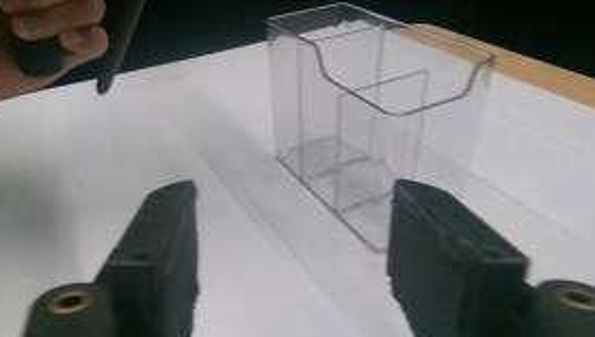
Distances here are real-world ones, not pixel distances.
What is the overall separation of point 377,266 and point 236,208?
9.8 cm

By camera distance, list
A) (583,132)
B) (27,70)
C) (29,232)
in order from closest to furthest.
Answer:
1. (27,70)
2. (29,232)
3. (583,132)

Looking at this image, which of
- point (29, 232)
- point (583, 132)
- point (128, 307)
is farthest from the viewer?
point (583, 132)

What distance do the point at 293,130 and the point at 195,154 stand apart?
91 mm

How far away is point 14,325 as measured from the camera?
0.223m

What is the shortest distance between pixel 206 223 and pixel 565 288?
241 millimetres

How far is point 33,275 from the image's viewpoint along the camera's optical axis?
25.2 centimetres

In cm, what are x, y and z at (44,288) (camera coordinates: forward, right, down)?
(24.4, -14.0, 6.6)

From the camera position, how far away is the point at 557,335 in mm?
62

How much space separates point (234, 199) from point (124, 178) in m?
0.089

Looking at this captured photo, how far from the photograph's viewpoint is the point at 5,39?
0.819 feet

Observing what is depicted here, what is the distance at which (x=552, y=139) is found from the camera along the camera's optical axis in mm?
368

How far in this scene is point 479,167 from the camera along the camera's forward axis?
0.338m

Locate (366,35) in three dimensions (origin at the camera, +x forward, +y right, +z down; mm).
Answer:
(297, 41, -81)

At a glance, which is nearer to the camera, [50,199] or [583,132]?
[50,199]

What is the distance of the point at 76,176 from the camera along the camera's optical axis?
1.108 ft

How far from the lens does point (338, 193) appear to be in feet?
0.930

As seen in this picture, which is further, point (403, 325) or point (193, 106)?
point (193, 106)

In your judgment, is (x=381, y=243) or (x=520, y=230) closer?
(x=381, y=243)

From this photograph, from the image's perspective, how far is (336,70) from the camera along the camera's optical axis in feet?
0.992

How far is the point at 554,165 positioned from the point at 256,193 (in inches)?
8.08

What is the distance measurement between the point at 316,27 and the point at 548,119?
8.19 inches

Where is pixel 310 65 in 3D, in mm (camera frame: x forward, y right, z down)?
(269, 7, -58)
